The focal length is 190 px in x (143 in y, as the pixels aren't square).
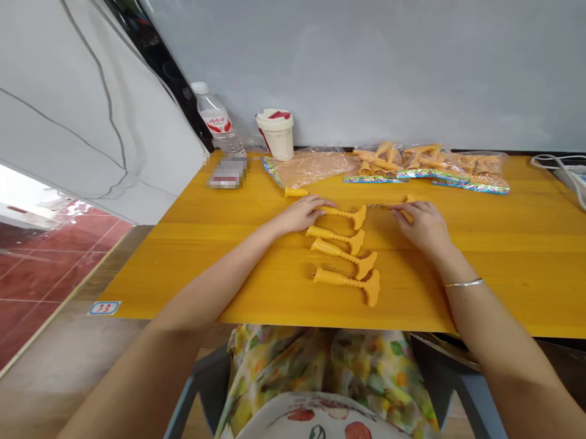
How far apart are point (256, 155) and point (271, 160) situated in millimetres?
84

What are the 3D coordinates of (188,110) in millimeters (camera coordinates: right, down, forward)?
(-261, -366, 530)

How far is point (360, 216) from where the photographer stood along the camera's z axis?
15.48 inches

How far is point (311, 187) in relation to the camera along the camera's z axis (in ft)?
1.67

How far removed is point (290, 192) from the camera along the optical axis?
45.5cm

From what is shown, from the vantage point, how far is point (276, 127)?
1.528 feet

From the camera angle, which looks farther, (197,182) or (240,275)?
(197,182)

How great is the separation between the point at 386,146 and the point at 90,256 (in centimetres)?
206.5

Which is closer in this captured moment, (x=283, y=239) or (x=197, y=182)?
(x=283, y=239)

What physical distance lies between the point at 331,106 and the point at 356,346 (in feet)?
2.81

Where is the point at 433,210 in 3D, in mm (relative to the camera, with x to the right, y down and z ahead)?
(252, -22, 311)

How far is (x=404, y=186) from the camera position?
1.571ft

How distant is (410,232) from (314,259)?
0.605ft

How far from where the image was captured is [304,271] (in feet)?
1.14

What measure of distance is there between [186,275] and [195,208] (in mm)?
204

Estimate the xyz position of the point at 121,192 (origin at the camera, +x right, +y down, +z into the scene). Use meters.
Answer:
(-0.819, -0.171, 1.067)

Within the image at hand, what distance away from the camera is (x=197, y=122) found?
567mm

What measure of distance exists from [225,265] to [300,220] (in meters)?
0.15

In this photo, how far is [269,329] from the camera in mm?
469

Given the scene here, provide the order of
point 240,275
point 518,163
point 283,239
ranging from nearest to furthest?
point 240,275
point 283,239
point 518,163

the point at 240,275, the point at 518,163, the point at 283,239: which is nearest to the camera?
the point at 240,275

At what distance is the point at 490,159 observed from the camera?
455 mm
